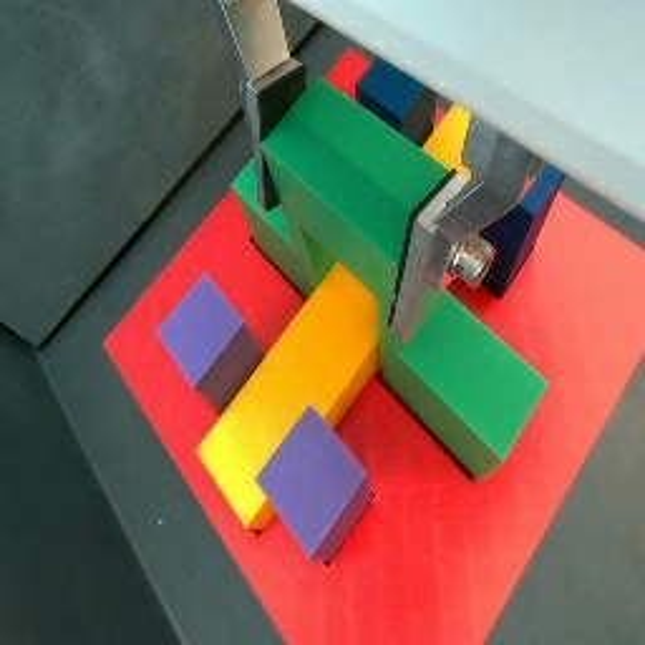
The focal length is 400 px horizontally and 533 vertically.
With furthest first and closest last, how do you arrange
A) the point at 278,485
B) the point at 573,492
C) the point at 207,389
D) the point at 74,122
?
the point at 74,122 → the point at 573,492 → the point at 207,389 → the point at 278,485

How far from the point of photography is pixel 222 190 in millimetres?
338

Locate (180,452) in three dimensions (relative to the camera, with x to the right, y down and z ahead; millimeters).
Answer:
(-73, 52, 214)

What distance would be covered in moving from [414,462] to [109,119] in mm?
300

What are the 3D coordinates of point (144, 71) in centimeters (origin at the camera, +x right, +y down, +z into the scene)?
(-13.8, -15.5, 31.8)

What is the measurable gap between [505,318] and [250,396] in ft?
0.443

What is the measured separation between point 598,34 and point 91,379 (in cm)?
33.2

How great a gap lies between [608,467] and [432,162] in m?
0.188

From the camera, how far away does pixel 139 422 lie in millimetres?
284

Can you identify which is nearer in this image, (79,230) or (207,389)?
(207,389)

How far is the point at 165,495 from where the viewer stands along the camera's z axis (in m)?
0.263

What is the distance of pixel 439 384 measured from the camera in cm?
16.9

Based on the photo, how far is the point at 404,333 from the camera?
14.3 cm

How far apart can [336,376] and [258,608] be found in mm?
126

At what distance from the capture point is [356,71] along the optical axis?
279mm

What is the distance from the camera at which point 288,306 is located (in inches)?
9.09

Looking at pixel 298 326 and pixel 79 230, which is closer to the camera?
pixel 298 326

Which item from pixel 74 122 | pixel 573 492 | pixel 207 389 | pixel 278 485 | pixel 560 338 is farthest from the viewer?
pixel 74 122

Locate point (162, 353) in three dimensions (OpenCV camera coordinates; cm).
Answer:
(-9.1, 1.3, 23.5)

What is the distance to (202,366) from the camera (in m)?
0.167

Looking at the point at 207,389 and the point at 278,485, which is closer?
the point at 278,485

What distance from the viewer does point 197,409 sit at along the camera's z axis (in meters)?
0.220

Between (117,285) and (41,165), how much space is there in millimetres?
85
